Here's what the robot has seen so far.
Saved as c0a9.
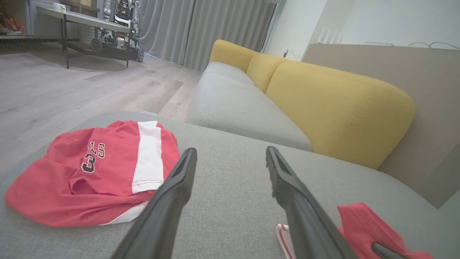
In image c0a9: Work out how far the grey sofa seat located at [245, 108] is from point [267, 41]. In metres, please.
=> ~2.98 metres
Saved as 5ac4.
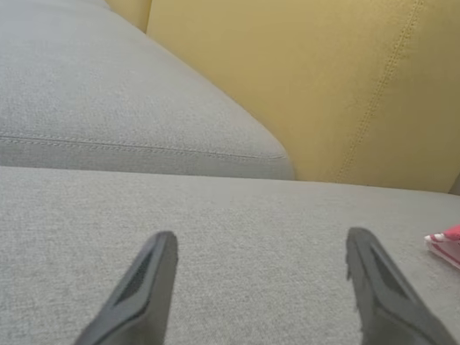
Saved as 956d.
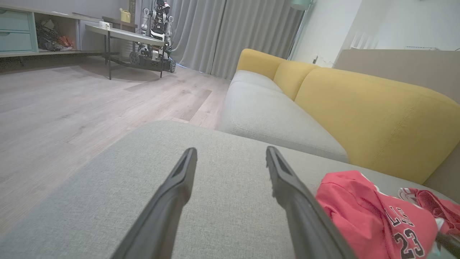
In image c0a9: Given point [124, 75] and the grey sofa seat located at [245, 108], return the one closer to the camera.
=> The grey sofa seat located at [245, 108] is closer.
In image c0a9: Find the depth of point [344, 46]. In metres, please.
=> Looks like 1.27 metres.
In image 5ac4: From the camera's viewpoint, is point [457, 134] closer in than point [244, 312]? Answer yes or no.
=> no
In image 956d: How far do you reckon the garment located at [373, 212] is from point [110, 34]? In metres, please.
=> approx 2.20 metres
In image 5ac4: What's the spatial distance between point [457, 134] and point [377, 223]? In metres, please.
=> It comes to 0.42 metres.
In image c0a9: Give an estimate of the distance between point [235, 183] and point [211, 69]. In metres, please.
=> Somewhere around 1.74 metres.
